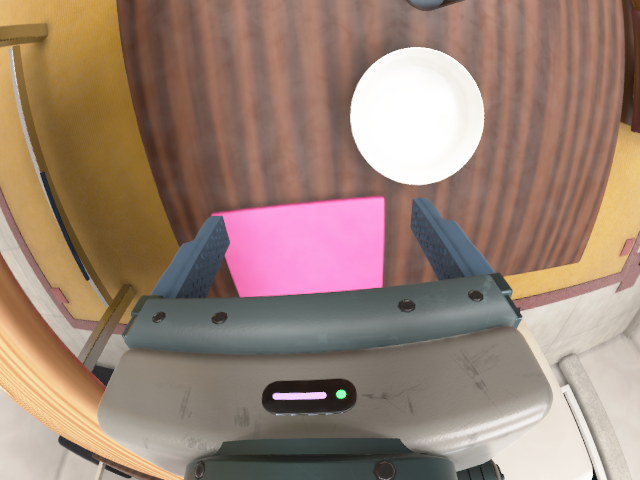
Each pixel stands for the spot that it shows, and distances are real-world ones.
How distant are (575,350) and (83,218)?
11.338ft

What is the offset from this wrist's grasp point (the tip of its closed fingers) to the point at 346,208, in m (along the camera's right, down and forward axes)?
(0.042, -0.037, 0.265)

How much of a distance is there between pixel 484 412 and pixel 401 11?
417 mm

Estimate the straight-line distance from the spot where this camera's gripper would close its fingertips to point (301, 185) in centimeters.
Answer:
26.9

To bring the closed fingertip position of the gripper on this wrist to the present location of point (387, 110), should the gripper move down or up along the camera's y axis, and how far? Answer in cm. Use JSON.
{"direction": "up", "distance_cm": 16.5}

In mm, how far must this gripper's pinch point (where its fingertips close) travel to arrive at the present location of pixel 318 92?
261

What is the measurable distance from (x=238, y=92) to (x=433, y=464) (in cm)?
41.3

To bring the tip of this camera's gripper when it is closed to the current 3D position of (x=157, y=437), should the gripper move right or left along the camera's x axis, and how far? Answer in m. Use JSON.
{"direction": "left", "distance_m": 0.033}

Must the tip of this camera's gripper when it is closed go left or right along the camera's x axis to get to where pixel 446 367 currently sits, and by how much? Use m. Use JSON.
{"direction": "right", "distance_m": 0.028}

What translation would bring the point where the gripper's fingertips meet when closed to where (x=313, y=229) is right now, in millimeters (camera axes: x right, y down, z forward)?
(-9, -5, 286)

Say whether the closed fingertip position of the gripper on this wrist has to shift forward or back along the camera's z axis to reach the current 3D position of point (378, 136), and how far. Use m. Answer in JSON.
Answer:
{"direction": "forward", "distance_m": 0.202}

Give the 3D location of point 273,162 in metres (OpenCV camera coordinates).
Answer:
(-0.068, -0.114, 0.401)

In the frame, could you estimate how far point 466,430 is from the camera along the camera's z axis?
0.04m

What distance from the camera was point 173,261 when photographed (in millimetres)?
122

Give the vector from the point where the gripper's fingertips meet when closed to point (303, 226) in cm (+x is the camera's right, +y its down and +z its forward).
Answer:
(-2.5, -1.0, 28.3)

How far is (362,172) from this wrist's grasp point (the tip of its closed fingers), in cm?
26.9

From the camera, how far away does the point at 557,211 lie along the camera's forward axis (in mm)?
434

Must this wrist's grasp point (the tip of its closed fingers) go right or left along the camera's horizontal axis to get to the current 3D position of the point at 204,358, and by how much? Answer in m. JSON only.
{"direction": "left", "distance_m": 0.026}

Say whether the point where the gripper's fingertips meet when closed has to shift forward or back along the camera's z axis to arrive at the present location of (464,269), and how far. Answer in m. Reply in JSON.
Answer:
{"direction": "back", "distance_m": 0.065}

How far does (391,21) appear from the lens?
28.6cm
